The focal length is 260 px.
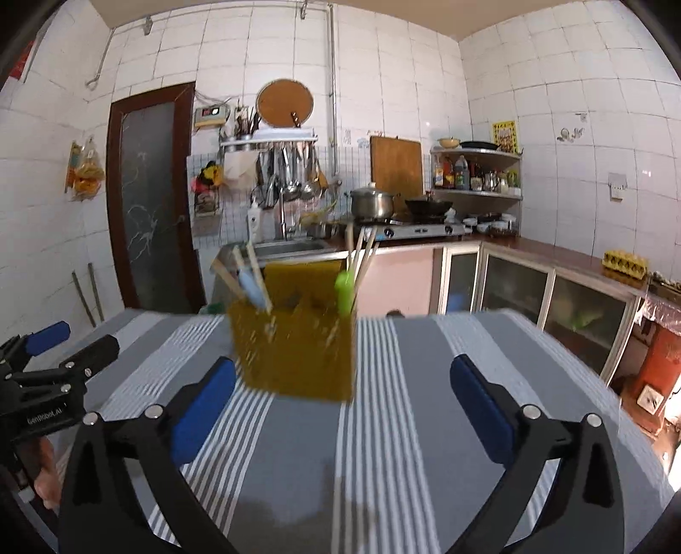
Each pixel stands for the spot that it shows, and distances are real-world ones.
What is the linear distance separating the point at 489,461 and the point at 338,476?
158mm

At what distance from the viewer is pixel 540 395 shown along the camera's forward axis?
25.8cm

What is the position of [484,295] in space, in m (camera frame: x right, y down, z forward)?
(0.932, 0.101, 1.527)

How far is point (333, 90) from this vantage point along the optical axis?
1.426 m

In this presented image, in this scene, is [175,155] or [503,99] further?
[503,99]

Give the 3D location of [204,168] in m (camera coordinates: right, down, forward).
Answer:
(-0.750, -0.607, 1.210)

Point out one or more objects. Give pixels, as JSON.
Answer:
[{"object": "striped tabletop", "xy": [446, 384]}]

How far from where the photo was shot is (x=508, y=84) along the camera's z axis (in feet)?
4.404

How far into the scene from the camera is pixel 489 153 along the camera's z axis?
60.71 inches

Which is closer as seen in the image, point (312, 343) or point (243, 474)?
point (243, 474)

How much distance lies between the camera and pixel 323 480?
0.199 meters

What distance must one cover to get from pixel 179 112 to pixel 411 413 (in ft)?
6.121

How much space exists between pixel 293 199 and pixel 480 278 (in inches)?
49.83

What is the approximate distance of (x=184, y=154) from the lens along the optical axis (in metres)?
1.275

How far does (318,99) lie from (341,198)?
714 mm

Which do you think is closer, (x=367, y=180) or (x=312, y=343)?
(x=312, y=343)

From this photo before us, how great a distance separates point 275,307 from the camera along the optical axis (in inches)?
14.24

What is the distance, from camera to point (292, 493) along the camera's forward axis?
0.183m
